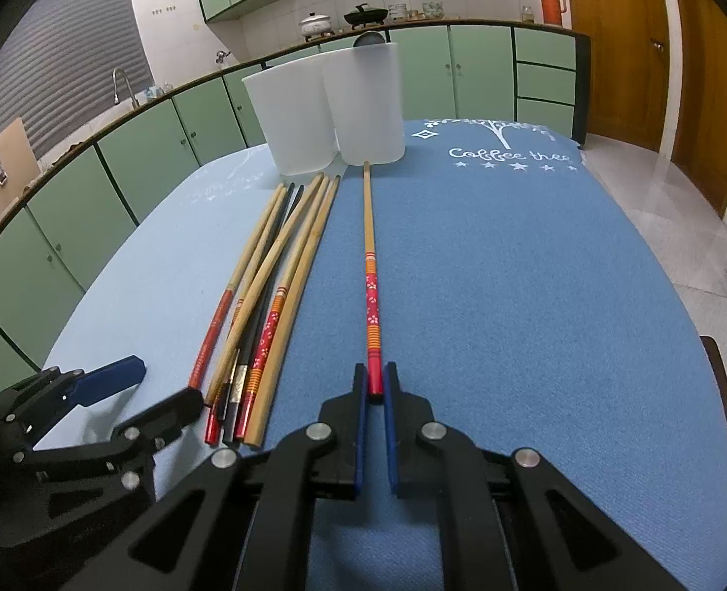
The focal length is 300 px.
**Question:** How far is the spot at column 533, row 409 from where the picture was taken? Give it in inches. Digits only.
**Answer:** 4.0

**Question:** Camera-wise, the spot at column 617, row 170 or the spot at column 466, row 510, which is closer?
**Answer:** spot at column 466, row 510

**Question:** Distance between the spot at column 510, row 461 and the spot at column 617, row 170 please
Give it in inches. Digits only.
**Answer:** 76.6

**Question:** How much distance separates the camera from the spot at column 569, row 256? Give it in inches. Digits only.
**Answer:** 6.0

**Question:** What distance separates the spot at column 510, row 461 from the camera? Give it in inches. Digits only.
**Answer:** 2.4

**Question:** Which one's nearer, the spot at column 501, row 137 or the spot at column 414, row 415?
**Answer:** spot at column 414, row 415

